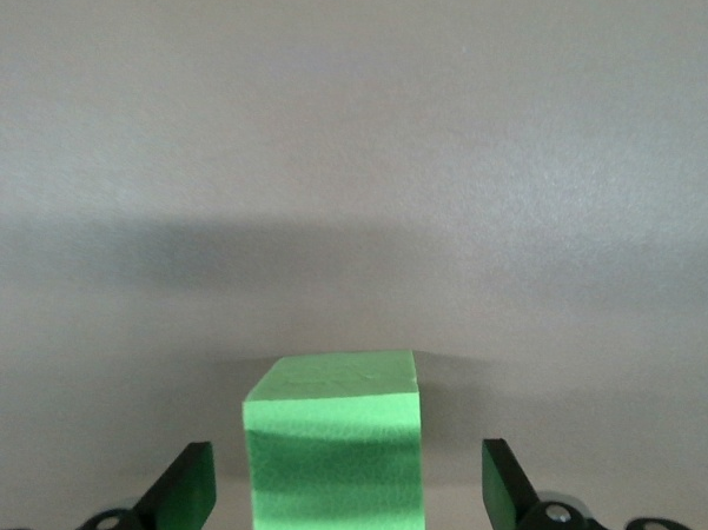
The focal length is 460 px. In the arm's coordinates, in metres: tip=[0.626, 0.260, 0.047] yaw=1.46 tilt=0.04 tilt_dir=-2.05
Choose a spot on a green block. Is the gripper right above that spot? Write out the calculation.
Green block: at (331, 419)
Going straight down, the gripper lands at: (349, 446)
Gap right in the picture ≈ -0.005 m
Gap up in the picture ≈ 0.016 m
Picture right, in the arm's axes = (cos(yaw), sin(yaw)) = (cos(1.46), sin(1.46)) = (0.111, 0.994)
Picture up, in the arm's axes = (-sin(yaw), cos(yaw)) = (-0.994, 0.111)
Move = gap right × picture right + gap up × picture up = -0.005 × (0.111, 0.994) + 0.016 × (-0.994, 0.111) = (-0.016, -0.003) m
Goal = tip + move = (0.626, 0.260) + (-0.016, -0.003) = (0.610, 0.257) m
Length of the move = √((-0.016)² + (-0.003)²) = 0.016 m
Lined up (within 0.02 m)? 0.016 < 0.02, so yes
